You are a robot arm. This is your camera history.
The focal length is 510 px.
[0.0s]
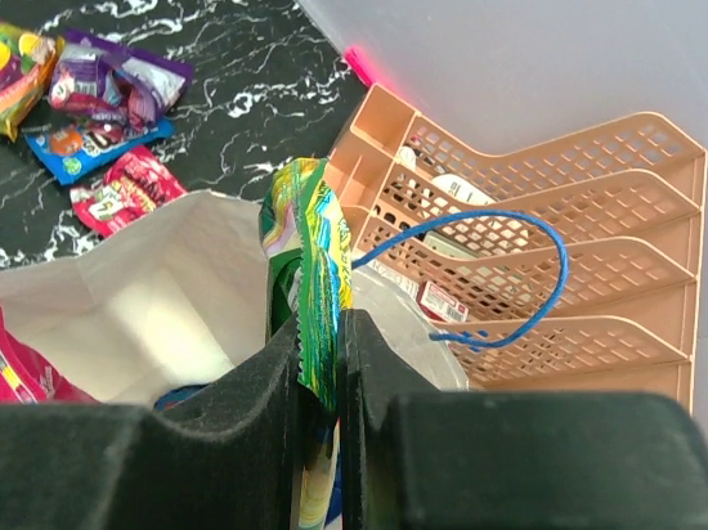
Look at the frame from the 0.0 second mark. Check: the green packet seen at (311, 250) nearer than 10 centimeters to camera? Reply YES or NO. NO.
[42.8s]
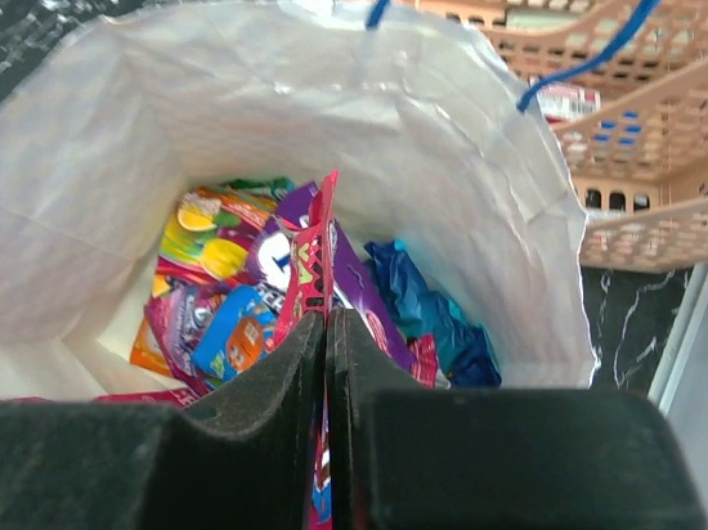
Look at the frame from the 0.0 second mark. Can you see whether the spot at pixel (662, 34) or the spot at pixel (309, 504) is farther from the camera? The spot at pixel (662, 34).
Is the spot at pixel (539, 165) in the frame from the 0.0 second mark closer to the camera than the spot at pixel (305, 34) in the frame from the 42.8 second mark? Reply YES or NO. NO.
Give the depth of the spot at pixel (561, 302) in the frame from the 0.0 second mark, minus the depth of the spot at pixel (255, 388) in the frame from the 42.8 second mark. 47.8 centimeters.
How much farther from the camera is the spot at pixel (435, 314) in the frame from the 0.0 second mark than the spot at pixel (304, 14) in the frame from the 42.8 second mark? 42.3 centimeters.
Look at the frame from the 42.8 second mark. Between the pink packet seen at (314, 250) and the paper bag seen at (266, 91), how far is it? Roughly 10.5 centimeters.
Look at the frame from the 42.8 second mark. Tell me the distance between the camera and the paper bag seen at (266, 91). Roughly 22.9 centimeters.
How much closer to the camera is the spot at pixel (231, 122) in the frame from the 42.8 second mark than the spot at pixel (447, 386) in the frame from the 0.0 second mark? 7.4 centimeters.
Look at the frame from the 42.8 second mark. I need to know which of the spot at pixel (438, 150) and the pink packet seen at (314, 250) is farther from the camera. The spot at pixel (438, 150).
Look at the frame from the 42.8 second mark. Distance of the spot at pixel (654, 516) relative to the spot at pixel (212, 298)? Roughly 30.4 centimeters.
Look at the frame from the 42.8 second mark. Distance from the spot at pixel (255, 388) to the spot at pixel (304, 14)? Roughly 15.9 centimeters.
